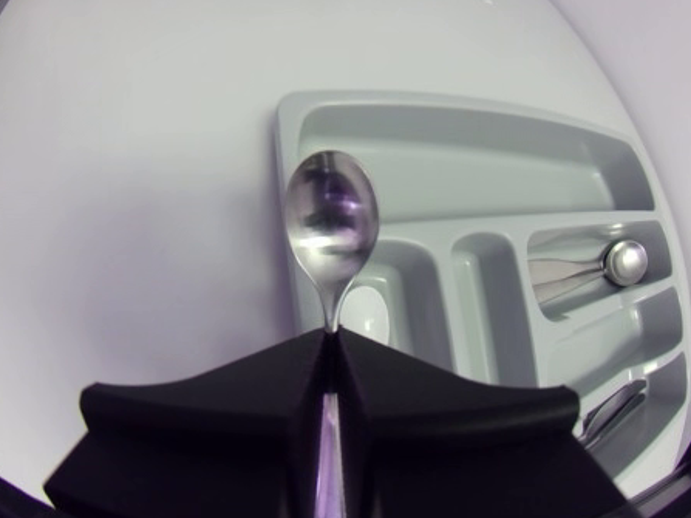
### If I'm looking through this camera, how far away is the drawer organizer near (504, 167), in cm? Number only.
25.7

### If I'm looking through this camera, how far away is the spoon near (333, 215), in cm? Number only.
9.5

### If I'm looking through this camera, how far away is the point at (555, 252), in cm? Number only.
24.5

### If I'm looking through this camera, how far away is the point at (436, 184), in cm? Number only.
23.1

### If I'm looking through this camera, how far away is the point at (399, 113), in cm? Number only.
19.7

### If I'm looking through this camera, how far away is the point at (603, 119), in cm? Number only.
36.2

